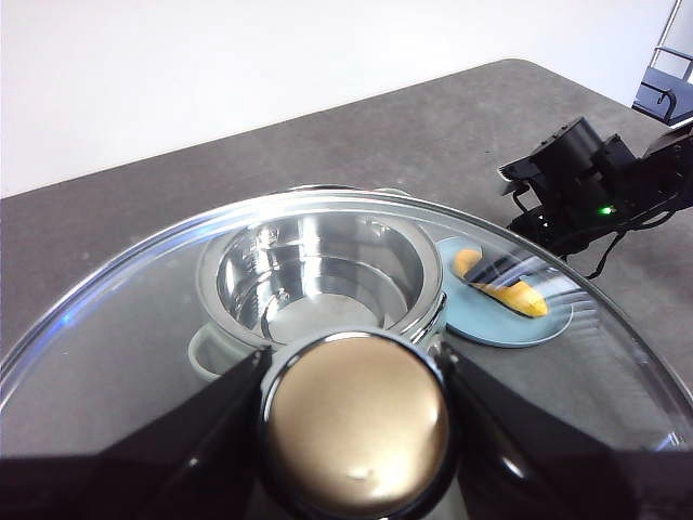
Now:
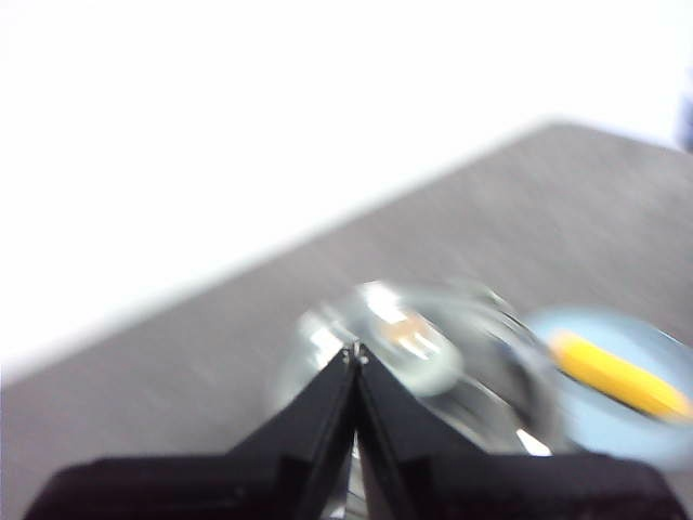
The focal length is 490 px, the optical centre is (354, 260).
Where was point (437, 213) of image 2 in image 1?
[382, 122]
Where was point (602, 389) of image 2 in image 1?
[487, 289]
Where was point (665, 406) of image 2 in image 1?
[533, 307]
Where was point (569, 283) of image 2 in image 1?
[484, 201]
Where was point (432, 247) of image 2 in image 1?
[371, 153]
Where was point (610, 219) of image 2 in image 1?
hidden
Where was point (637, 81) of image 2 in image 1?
[597, 28]
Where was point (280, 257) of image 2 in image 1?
[223, 140]
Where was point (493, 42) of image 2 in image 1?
out of view
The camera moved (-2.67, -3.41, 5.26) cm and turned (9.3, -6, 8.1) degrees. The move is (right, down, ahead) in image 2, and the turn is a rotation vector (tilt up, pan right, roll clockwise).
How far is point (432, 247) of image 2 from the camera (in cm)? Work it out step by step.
Same point in image 1: (371, 153)
Lens distortion: small
Corrected for the turn = (371, 153) rotated by (-9.3, 6, -8.1) degrees = (412, 229)
Shift in x = 412 - 432 = -20 px
Pixels from centre = 412 - 354 = 58 px
Depth = (focal length × move right - pixels from centre × move ahead) / shift = (490 × (-2.67) - 58 × 5.26) / (-20) = (-1308.3 - 305.08) / (-20) = -1613.38 / (-20) = 80.7 cm
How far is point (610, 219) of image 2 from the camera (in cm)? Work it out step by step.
Same point in image 1: hidden, so can't triangulate
Depth by eye ≈ 79.0 cm
